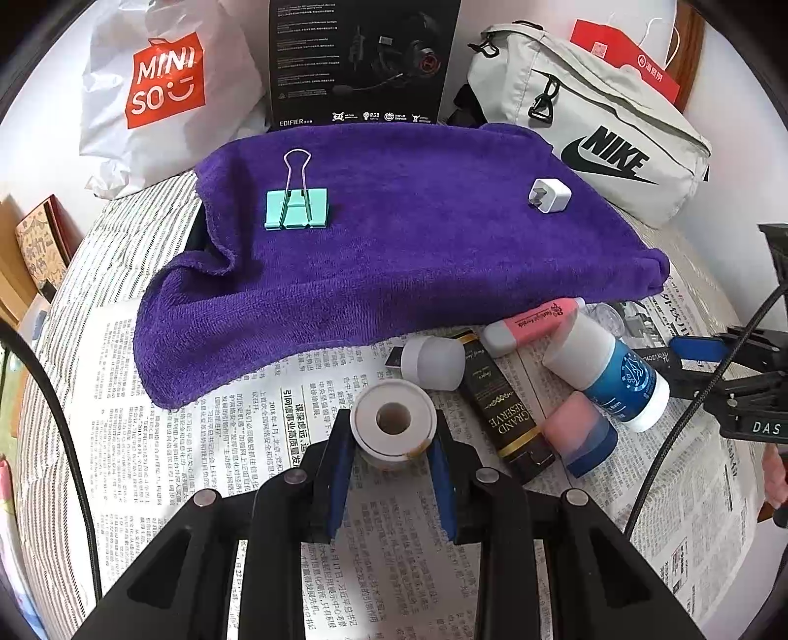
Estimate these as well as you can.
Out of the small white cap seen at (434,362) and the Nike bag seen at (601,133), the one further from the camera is the Nike bag.
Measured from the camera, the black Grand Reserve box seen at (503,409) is 126 mm away.
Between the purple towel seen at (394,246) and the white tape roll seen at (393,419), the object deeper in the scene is the purple towel.
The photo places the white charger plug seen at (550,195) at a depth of 213 mm.
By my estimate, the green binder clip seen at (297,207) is 176 mm from the camera.
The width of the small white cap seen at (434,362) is 27 mm.
